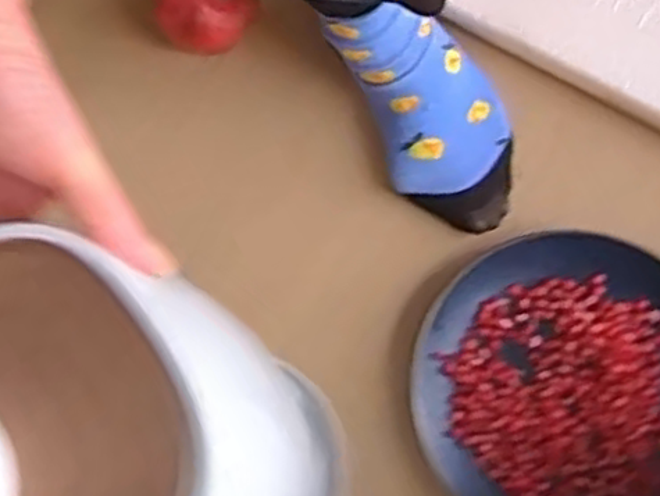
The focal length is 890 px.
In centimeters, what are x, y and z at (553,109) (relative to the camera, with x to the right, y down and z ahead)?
(16.5, -10.3, 65.2)

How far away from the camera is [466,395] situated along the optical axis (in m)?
0.610

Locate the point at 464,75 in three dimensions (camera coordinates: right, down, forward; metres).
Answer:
(0.097, -0.124, 0.632)

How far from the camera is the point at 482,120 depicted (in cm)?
62.7

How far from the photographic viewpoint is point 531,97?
25.69 inches

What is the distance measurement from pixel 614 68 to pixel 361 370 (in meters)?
0.276

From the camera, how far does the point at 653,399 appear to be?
0.601 m

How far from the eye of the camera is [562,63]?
628 mm

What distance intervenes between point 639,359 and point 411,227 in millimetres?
174

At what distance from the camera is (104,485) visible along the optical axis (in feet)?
0.912

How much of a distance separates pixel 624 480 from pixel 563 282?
0.423 feet

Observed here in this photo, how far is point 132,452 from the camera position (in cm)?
27.9

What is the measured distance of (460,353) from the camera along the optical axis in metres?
0.615

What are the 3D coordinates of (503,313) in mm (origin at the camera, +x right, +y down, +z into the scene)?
(118, 42, 618)

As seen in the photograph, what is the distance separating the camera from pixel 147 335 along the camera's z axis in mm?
283

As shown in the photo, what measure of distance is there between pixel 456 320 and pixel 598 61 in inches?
8.17

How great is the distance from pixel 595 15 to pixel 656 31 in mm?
44

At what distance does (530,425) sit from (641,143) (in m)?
0.220
